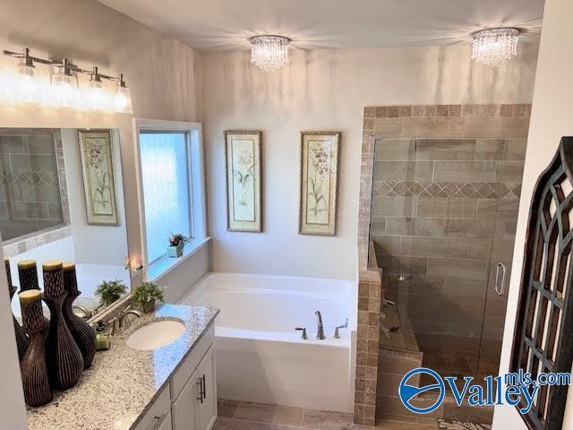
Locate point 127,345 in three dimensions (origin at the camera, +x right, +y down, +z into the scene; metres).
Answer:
(-0.85, 0.70, 2.05)

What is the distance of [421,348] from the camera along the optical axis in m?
3.43

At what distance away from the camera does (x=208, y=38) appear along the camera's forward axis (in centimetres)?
302

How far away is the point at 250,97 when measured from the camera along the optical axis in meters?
3.59

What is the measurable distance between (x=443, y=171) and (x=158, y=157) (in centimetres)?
251

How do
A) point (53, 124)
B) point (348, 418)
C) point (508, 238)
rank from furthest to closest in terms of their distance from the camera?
point (508, 238), point (348, 418), point (53, 124)

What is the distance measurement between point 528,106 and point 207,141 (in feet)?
9.40

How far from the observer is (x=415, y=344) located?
3131mm

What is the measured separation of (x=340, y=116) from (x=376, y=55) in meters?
0.59

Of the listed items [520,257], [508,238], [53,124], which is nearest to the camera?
[520,257]

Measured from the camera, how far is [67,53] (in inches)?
75.4

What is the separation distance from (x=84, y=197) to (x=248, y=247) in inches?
79.0

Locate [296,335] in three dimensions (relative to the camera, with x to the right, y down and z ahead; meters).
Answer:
(0.08, 0.90, 2.84)

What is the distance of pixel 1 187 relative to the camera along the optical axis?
162cm

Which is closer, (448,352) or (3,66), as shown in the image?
(3,66)

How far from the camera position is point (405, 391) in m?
2.80

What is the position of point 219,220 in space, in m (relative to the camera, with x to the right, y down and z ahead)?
(-0.68, 0.06, 3.91)

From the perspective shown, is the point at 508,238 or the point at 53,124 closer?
the point at 53,124

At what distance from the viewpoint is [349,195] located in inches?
142

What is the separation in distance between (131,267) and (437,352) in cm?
273

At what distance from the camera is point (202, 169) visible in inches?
147

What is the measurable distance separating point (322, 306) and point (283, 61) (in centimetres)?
222
